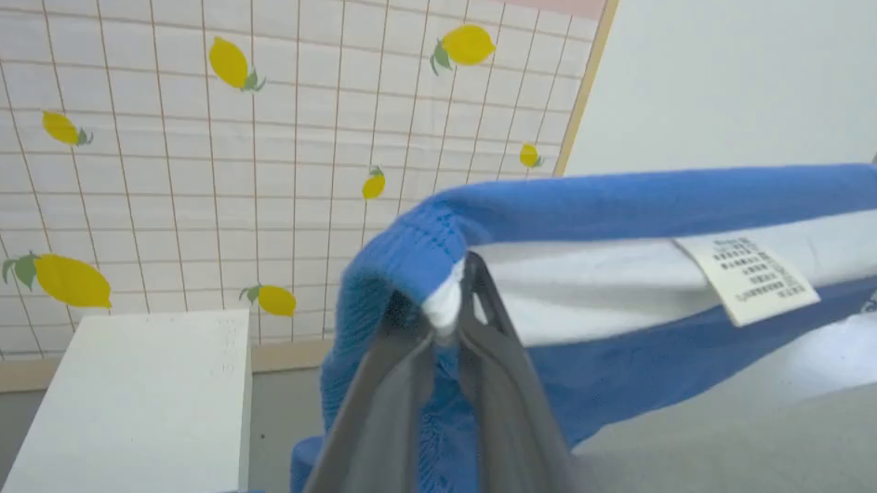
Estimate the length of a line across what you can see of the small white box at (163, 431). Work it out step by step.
Actual size ~ 23.0 cm
Edge pixels: (25, 438), (249, 428)
Size in pixels = sqrt((249 - 25)**2 + (438 - 428)**2) = 224 px
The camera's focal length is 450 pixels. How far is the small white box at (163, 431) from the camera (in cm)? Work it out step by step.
Distance = focal length * actual size / size in pixels = 450 * 23.0 / 224 = 46.2 cm
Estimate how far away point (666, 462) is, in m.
0.325
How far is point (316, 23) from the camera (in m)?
0.509
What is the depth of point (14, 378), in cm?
63.3
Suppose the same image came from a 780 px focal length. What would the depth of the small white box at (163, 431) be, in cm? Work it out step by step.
Distance = focal length * actual size / size in pixels = 780 * 23.0 / 224 = 80.1 cm
